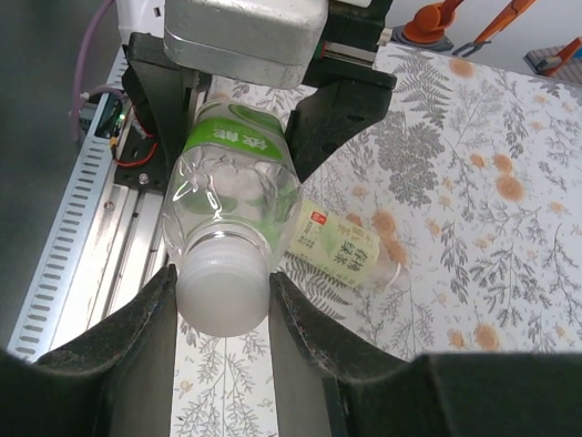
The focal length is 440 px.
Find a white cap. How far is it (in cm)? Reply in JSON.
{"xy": [222, 286], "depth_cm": 13.8}
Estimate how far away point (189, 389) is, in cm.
43.2
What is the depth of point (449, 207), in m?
0.566
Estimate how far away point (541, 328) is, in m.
0.511
